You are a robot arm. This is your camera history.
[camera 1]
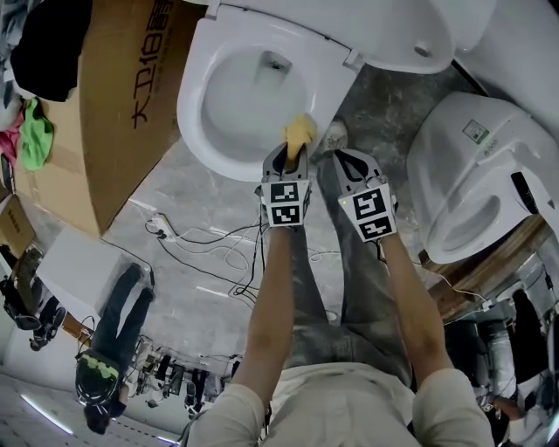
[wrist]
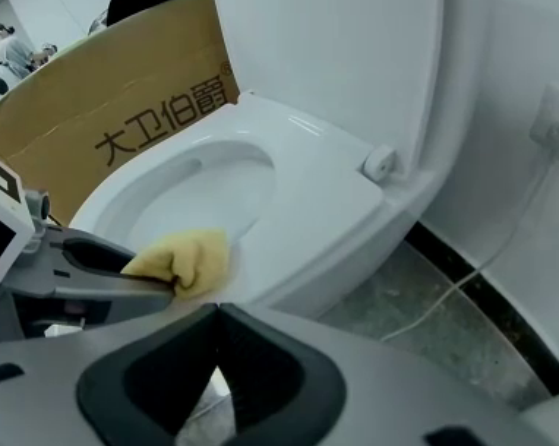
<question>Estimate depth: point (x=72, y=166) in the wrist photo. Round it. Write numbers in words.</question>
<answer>thirty-five centimetres</answer>
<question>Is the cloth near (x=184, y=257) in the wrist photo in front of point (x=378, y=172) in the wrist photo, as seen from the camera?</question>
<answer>yes</answer>
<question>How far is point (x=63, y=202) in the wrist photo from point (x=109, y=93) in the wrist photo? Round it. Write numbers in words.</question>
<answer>thirty-one centimetres</answer>
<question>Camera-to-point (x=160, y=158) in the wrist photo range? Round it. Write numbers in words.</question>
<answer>thirty-five centimetres</answer>
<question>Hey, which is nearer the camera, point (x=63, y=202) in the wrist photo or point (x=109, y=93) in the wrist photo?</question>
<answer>point (x=109, y=93) in the wrist photo</answer>
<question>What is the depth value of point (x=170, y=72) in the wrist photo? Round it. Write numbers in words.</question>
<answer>thirty-seven centimetres</answer>
